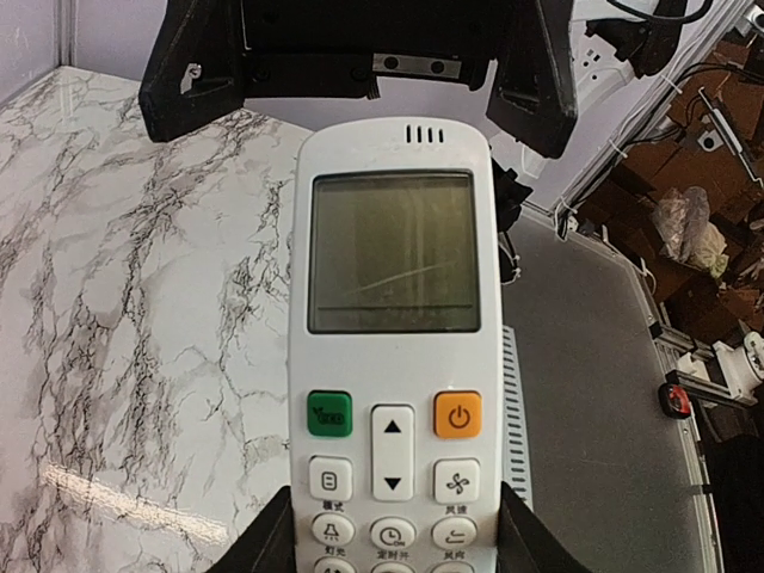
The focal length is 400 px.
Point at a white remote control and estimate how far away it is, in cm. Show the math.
Pixel: (396, 394)
Endpoints: (289, 345), (500, 345)
Apparent size = 500 - 289 = 211 px
True size ≈ 4.4 cm
Depth = focal length · true size / apparent size = 400 · 4.4 / 211 = 8.3 cm
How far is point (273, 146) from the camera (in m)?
0.545
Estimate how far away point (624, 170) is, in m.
1.809
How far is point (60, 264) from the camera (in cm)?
31.0
